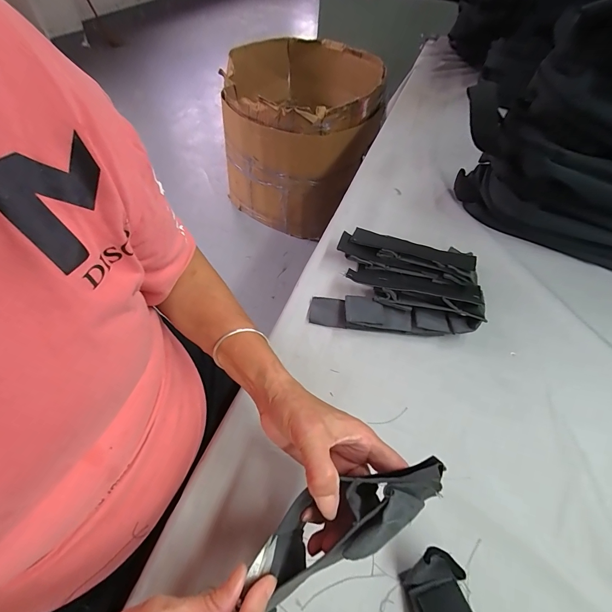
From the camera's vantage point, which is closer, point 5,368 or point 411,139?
point 5,368

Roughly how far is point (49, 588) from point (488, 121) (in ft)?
2.567

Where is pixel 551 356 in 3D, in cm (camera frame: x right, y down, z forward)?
(33.8, 6.9, 44.5)

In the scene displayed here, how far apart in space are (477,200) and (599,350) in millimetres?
324

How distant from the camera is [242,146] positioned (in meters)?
1.446

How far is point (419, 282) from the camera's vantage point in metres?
0.498

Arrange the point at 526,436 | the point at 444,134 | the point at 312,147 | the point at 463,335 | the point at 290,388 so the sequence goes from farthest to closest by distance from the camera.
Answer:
the point at 312,147 → the point at 444,134 → the point at 463,335 → the point at 526,436 → the point at 290,388

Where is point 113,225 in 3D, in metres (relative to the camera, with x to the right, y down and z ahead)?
(-0.119, -0.050, 0.199)

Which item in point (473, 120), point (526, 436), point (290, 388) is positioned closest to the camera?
point (290, 388)

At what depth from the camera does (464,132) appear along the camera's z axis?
733 mm

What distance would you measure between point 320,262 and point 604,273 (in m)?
0.491

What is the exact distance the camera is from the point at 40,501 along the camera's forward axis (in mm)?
214

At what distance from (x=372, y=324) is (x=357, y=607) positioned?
0.289 metres

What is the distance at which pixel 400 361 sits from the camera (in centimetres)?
42.3

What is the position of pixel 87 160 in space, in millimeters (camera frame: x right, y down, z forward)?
(-121, -81, 179)

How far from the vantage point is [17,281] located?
16.9cm

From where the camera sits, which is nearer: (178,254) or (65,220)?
(65,220)

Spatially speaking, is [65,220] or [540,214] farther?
[540,214]

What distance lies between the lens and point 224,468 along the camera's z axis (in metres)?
0.350

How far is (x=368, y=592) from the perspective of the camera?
287 millimetres

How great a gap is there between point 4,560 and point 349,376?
0.331 meters

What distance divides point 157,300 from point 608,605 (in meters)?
0.503

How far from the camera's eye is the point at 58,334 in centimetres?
18.6
